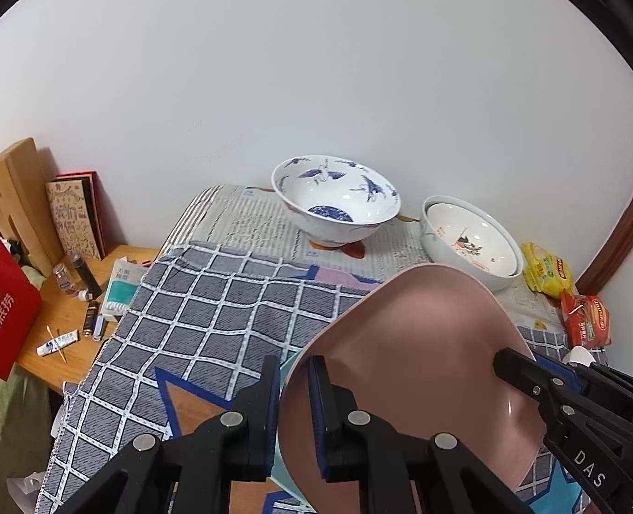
Depth to the surface at x=61, y=340, please. Answer: 14.3 in.
Say which is more distant from the camera: the surface at x=351, y=229 or the surface at x=85, y=280. Answer: The surface at x=85, y=280.
does the surface at x=152, y=465 sit further than 3.6 in away from the lens
Yes or no? Answer: No.
Please estimate how far the surface at x=266, y=218 lies from the surface at x=401, y=91. Answer: 11.7 in.
What depth would a depth sensor at the camera report for the surface at x=266, y=218? Answer: 17.1 in.
